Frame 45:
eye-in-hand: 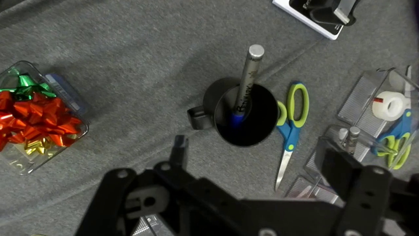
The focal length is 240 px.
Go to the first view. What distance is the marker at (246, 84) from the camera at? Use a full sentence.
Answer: The distance between the lens and the marker at (246, 84) is 26.1 cm.
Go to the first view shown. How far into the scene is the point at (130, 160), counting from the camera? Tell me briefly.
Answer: The depth at the point at (130, 160) is 39.2 cm.
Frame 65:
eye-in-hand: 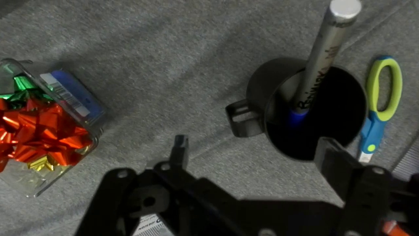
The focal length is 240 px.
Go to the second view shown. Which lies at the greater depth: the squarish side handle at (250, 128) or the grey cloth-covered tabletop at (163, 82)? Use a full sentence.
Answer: Between the squarish side handle at (250, 128) and the grey cloth-covered tabletop at (163, 82), the one lying at greater depth is the grey cloth-covered tabletop.
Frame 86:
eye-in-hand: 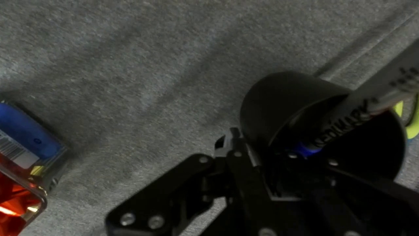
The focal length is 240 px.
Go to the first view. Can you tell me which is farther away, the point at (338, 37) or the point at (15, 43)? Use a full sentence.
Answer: Of the point at (338, 37) and the point at (15, 43), the one farther from the camera is the point at (338, 37).
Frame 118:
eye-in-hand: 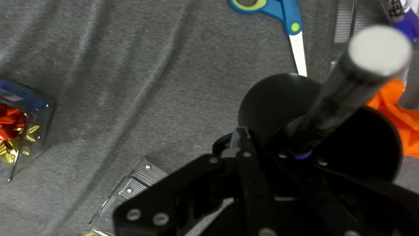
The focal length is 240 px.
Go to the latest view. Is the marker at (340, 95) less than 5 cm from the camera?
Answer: Nope.
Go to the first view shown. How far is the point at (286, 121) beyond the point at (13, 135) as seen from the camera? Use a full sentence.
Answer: The difference in camera distance, the point at (286, 121) minus the point at (13, 135), is 15.0 cm.
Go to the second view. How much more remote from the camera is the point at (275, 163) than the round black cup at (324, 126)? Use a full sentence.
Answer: The additional distance from the camera to the point at (275, 163), beyond the round black cup at (324, 126), is 9.9 cm.
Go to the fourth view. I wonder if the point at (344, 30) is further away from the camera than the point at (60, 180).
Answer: Nope.
